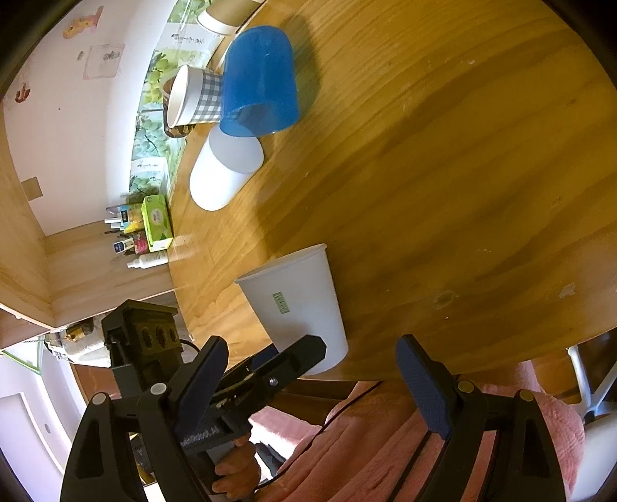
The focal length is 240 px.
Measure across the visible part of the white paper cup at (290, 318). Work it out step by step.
Real span: about 5.5 cm
Opposite edges: (265, 330), (337, 299)
Span in pixels = sqrt((337 - 265)^2 + (330 - 299)^2) = 78 px
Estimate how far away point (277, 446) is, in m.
0.953
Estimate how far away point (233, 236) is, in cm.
28.1
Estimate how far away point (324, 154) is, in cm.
16.1
